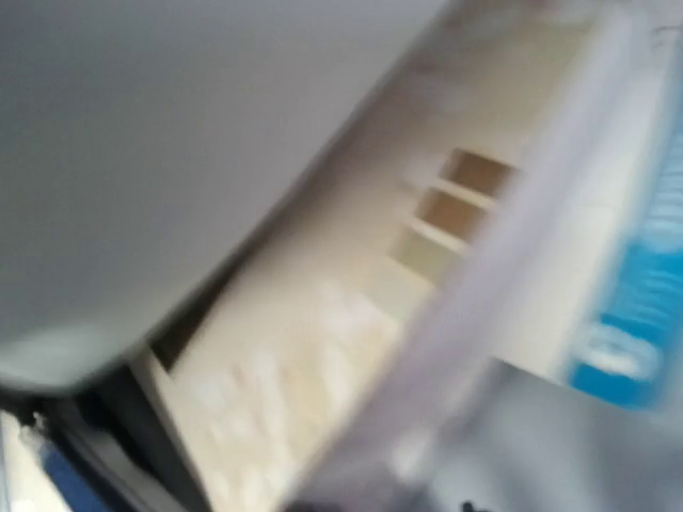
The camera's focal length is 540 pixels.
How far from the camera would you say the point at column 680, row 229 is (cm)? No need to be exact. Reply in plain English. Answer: The camera's distance to the point at column 680, row 229 comes out to 15 centimetres.
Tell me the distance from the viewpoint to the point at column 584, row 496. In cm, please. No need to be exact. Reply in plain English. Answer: Looking through the camera, the point at column 584, row 496 is about 14 centimetres away.
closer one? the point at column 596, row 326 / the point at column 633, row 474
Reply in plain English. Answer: Between the point at column 596, row 326 and the point at column 633, row 474, the one closer to the camera is the point at column 633, row 474.
